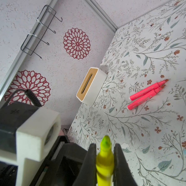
To center on the wooden lid at (91,85), the arm must translate left.
To be level with the wooden lid at (91,85), the gripper must still advance 39.8 cm.
